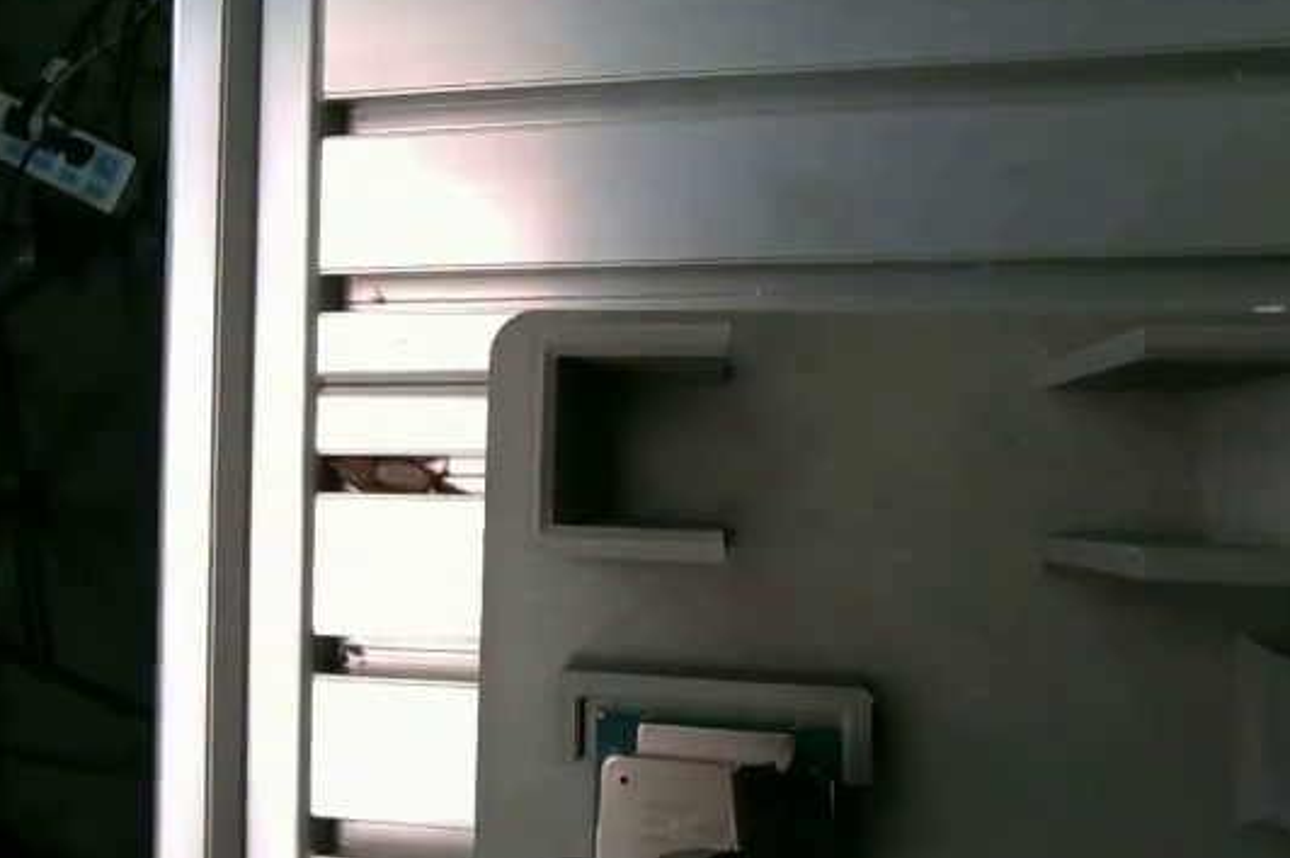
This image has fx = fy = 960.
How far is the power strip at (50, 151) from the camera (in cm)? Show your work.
Actual size ≈ 7.7 cm
Opposite edges: (37, 179), (65, 122)
Size in pixels = √((65 - 37)² + (179 - 122)²) = 64 px
Depth = focal length × actual size / size in pixels = 960 × 7.7 / 64 = 115.5 cm
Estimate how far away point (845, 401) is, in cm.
18.3
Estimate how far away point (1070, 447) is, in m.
0.171
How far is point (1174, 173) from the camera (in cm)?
17.0
